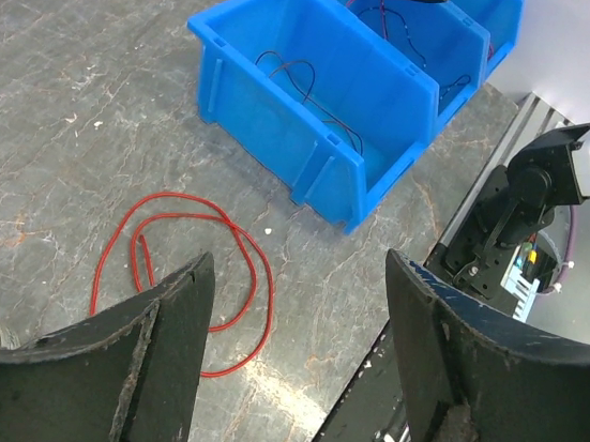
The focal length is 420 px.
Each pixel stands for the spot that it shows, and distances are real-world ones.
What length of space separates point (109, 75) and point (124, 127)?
7.2 cm

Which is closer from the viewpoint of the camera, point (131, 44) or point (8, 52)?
point (8, 52)

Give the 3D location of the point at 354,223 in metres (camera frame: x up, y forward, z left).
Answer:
(-0.002, 0.401, -0.057)

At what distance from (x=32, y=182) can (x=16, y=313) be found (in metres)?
0.12

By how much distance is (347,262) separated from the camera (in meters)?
0.44

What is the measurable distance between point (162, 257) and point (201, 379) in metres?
0.11

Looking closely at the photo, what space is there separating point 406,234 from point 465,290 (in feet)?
0.29

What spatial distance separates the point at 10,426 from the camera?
0.173ft

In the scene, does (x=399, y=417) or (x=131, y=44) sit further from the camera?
(x=131, y=44)

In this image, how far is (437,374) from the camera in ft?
0.31

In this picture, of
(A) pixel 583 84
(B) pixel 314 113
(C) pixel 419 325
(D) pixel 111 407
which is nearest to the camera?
(D) pixel 111 407

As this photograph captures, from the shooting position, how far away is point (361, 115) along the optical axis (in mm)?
493

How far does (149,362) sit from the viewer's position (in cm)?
8.8

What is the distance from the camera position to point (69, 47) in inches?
17.90

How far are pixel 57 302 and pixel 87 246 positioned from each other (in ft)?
0.17

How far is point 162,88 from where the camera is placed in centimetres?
46.6

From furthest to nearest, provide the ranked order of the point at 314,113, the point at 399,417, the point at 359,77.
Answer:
the point at 314,113
the point at 359,77
the point at 399,417

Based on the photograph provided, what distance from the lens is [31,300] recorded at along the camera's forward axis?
0.34m

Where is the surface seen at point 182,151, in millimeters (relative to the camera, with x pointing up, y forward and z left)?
(73, 438, 117)

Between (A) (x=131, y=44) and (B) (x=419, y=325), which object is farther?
(A) (x=131, y=44)

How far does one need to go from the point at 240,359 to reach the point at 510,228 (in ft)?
1.06

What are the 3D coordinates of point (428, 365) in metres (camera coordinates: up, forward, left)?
(-0.034, 0.100, -0.032)

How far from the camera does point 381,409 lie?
0.38m
